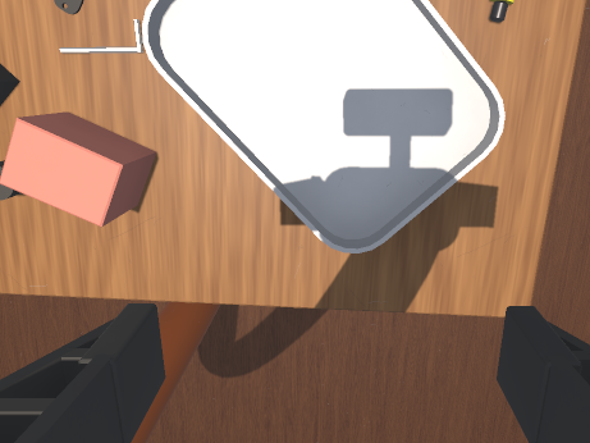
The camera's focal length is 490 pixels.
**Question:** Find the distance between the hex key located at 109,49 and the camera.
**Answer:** 41.0 centimeters

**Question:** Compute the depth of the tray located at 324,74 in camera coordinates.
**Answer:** 40.0 centimeters

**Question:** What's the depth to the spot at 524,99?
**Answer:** 39.3 centimeters

